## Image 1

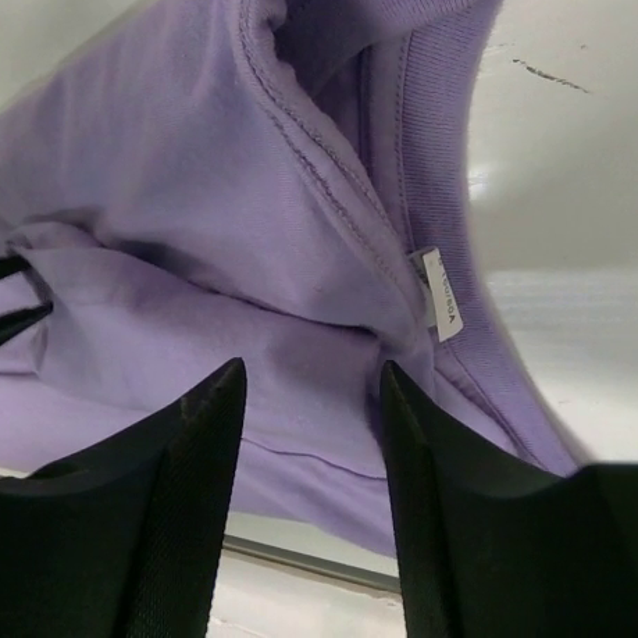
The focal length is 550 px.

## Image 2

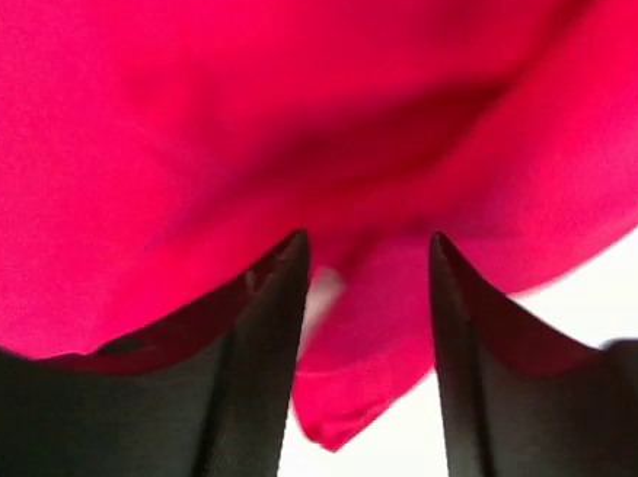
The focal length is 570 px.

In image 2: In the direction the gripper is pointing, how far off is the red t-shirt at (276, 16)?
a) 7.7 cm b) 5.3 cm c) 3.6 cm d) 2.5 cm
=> c) 3.6 cm
